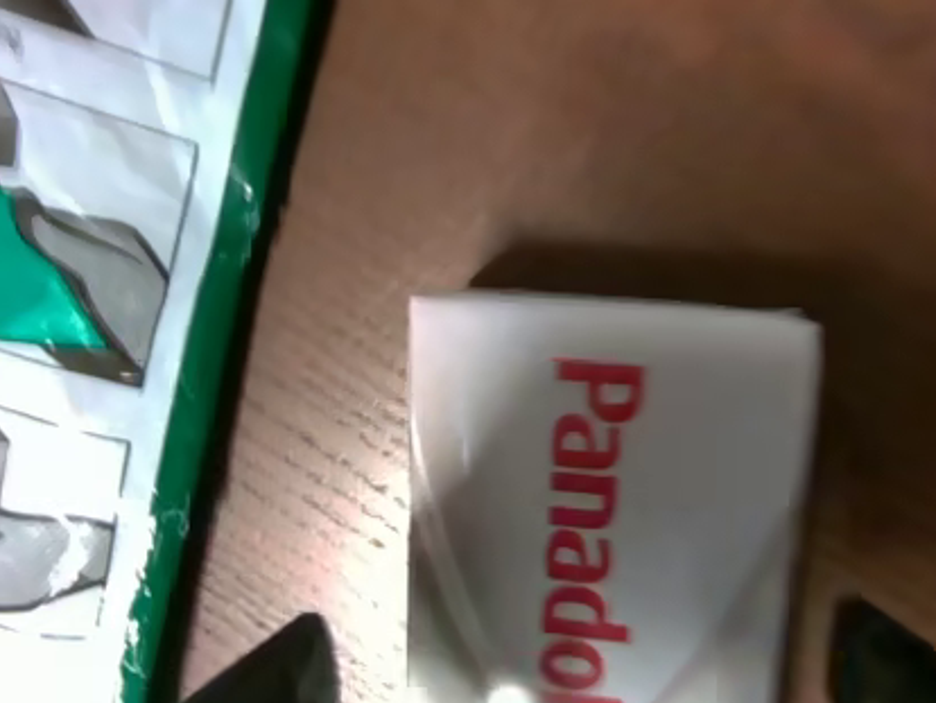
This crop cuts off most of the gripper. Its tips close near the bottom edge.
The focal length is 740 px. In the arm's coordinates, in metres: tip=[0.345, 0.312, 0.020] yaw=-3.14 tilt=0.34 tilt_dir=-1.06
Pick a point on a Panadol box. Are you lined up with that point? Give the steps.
Panadol box: pixel (618, 563)
Going straight down, the gripper lands at: (563, 673)
Gap right in the picture ≈ 0.007 m
Gap up in the picture ≈ 0.016 m
Picture right, in the arm's axes = (cos(yaw), sin(yaw)) = (cos(-3.14), sin(-3.14)) = (-1.000, -0.002)
Picture up, in the arm's axes = (-sin(yaw), cos(yaw)) = (0.002, -1.000)
Move = gap right × picture right + gap up × picture up = 0.007 × (-1.000, -0.002) + 0.016 × (0.002, -1.000) = (-0.007, -0.016) m
Goal = tip + move = (0.345, 0.312) + (-0.007, -0.016) = (0.338, 0.296) m
Length of the move = √((-0.007)² + (-0.016)²) = 0.017 m
Lined up (within 0.02 m)? 0.017 < 0.02, so yes
